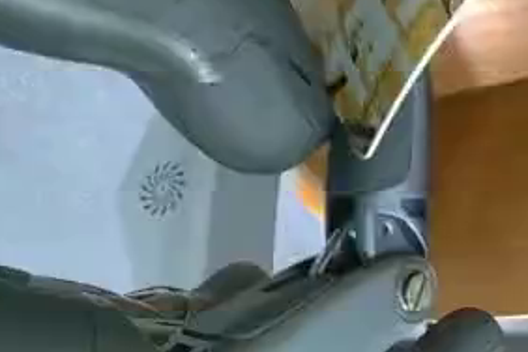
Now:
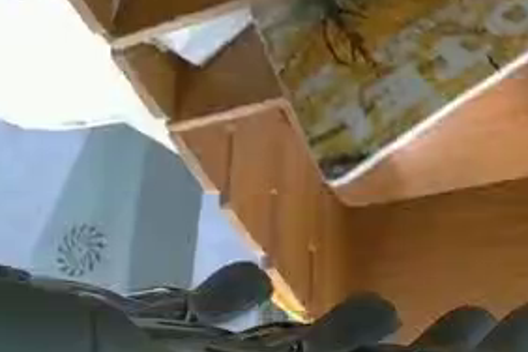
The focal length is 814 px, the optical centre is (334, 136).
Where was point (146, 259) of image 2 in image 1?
[228, 201]
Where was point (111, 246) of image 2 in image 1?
[191, 185]
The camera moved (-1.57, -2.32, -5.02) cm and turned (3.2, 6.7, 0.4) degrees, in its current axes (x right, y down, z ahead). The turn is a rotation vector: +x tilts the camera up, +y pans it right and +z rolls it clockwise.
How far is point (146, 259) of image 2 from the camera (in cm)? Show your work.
Same point in image 1: (228, 201)
Lens distortion: small
Corrected for the turn = (228, 201) rotated by (-3.2, -6.7, -0.4) degrees = (129, 250)
Shift in x = 129 - 146 = -17 px
Pixels from centre = 129 - 334 = -205 px
Depth = (focal length × move right - pixels from centre × move ahead) / shift = (814 × (-1.57) - (-205) × (-5.02)) / (-17) = (-1277.98 - 1029.1) / (-17) = -2307.08 / (-17) = 135.7 cm
